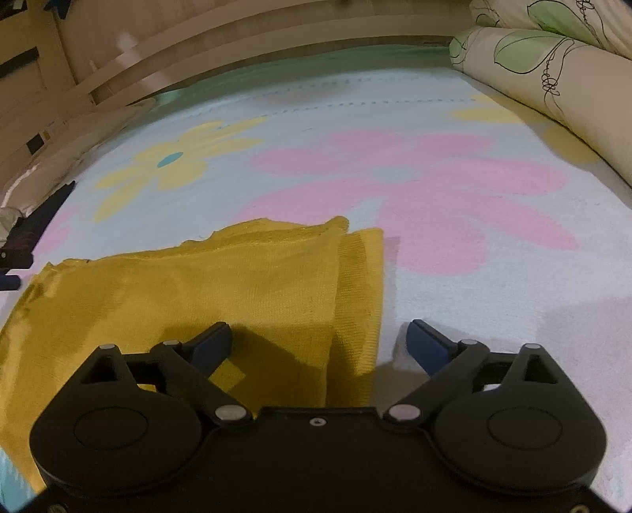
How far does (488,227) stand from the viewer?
0.570ft

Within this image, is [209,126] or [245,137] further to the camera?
[209,126]

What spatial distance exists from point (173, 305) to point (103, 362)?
8.7 centimetres

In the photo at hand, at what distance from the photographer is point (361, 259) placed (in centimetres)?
15.4

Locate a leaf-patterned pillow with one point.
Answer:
[553, 71]

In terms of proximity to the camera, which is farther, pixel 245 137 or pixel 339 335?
pixel 245 137

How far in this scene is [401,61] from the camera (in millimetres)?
498

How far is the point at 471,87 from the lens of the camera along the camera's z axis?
0.355m

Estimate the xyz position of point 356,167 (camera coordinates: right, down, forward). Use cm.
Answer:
(3.2, -8.8, 25.1)

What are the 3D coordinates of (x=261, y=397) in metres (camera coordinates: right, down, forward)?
(-0.026, 0.058, 0.119)

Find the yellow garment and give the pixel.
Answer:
(190,292)

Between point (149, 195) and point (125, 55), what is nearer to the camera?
point (149, 195)

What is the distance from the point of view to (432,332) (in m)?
0.108

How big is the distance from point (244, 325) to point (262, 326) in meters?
0.010

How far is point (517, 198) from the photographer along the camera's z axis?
185mm

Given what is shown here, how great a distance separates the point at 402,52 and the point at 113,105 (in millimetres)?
938

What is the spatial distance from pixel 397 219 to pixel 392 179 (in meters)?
0.051

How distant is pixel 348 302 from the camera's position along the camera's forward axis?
0.140m

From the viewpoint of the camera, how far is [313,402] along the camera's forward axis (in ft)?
0.368

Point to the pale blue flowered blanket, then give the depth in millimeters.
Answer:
(454, 300), 146 millimeters
